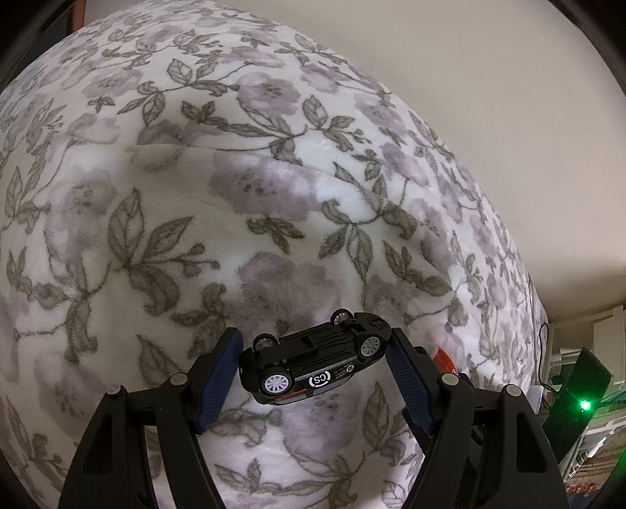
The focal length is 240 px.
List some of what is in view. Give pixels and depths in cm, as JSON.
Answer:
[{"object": "upturned black toy car", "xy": [313, 362], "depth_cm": 9.5}]

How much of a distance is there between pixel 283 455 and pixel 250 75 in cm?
31.7

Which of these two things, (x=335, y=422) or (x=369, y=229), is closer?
(x=335, y=422)

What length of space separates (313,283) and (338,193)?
69mm

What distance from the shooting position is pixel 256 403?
0.120m

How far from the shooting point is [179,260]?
121mm

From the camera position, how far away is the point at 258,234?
0.475 ft

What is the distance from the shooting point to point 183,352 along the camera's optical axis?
0.111 meters

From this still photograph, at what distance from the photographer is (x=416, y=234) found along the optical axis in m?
0.196

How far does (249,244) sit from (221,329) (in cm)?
5.3

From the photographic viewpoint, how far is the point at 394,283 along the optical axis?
180mm

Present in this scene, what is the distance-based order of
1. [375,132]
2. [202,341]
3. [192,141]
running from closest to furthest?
[202,341] < [192,141] < [375,132]

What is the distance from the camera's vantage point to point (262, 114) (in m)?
0.168

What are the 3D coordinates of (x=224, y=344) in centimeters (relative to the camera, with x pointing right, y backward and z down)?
(-3.7, -9.4, 3.2)

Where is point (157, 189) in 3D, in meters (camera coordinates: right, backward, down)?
(-0.097, -0.122, -0.050)

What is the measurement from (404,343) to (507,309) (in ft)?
0.994

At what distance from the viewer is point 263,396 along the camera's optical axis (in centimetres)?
8.8

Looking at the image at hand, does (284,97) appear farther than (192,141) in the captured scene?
Yes
